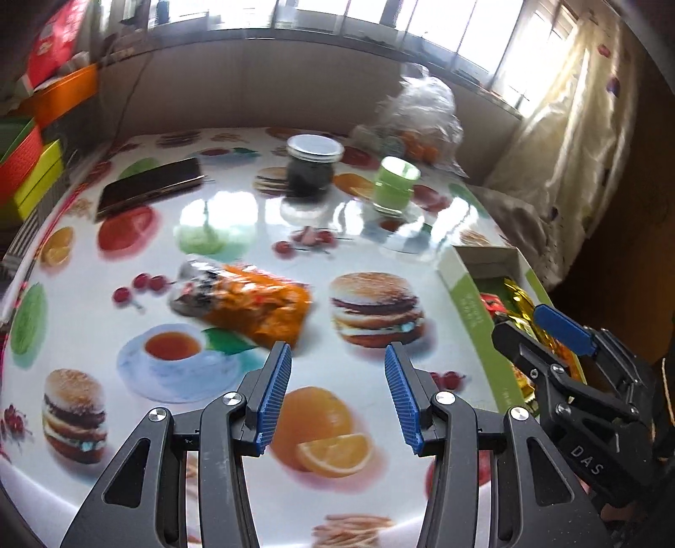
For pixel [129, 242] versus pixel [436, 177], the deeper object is pixel [436, 177].
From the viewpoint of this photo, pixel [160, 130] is 15 inches away.
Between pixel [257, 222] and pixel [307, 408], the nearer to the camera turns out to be pixel [307, 408].
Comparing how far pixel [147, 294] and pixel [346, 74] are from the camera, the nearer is pixel [147, 294].
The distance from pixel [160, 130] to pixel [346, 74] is 16 inches.
